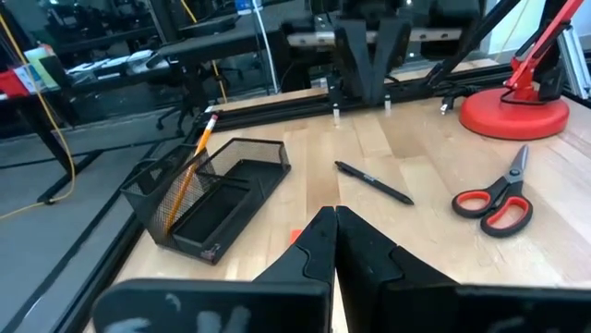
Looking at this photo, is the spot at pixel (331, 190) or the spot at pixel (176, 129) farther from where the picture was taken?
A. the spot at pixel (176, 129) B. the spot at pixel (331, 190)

A.

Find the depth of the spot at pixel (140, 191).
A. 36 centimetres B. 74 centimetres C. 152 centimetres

A.

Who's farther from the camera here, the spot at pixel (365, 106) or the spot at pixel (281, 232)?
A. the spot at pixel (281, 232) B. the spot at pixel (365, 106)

B.

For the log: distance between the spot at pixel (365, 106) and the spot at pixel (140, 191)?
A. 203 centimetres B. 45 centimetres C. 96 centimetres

B.

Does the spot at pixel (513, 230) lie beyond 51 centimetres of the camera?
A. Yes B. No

B.

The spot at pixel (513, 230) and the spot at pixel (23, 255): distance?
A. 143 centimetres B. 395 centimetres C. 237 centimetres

C.

